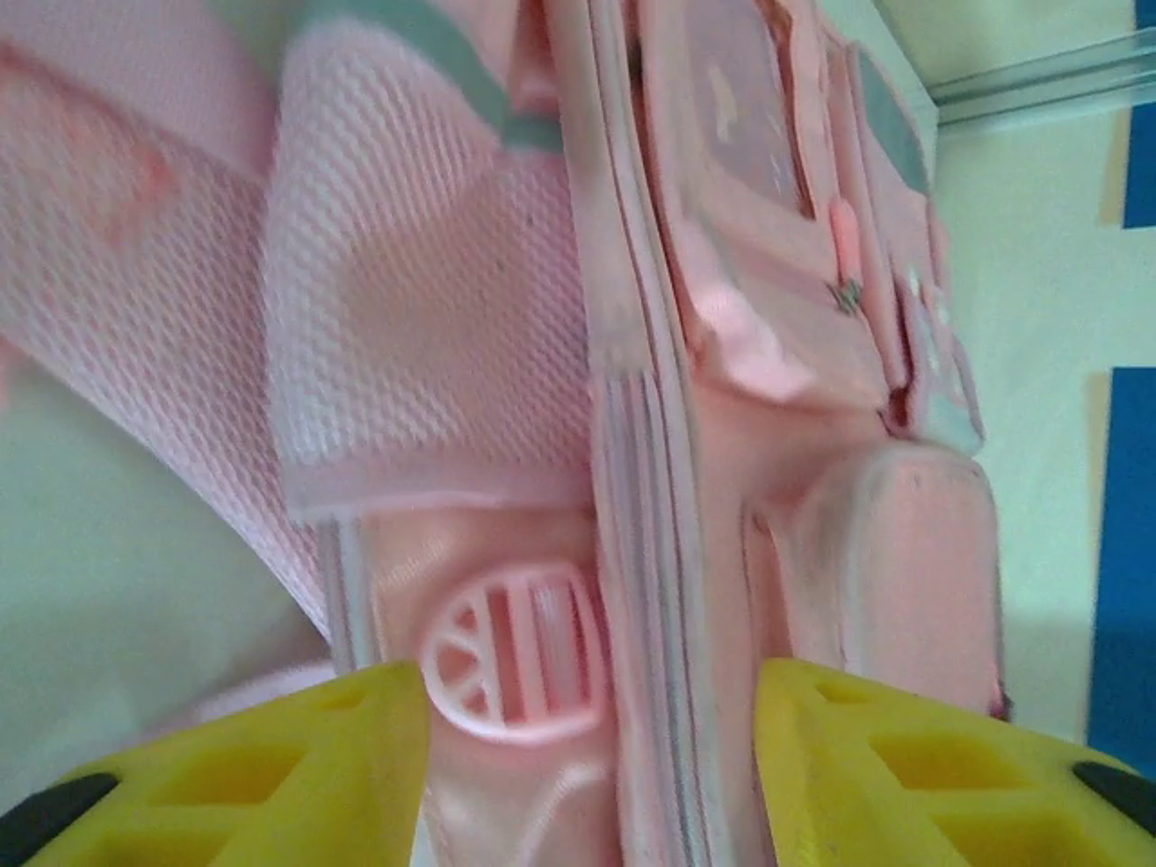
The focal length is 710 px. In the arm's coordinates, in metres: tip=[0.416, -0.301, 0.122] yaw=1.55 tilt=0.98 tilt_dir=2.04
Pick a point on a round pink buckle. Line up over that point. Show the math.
Round pink buckle: at (515, 651)
Spot straight below the gripper: (377, 631)
Gap right in the image ≈ 0.022 m
Gap up in the image ≈ -0.009 m
Image right, in the arm's axes = (cos(yaw), sin(yaw)) = (cos(1.55), sin(1.55)) = (0.021, 1.000)
Image up, in the arm's axes = (-sin(yaw), cos(yaw)) = (-1.000, 0.021)
Move = gap right × image right + gap up × image up = 0.022 × (0.021, 1.000) + (-0.009) × (-1.000, 0.021) = (0.009, 0.022) m
New position = tip + move = (0.416, -0.301) + (0.009, 0.022) = (0.425, -0.279) m
Distance to move = √(0.009² + 0.022²) = 0.024 m
Lined up to begin with (within 0.02 m)? 0.024 ≥ 0.02, so no
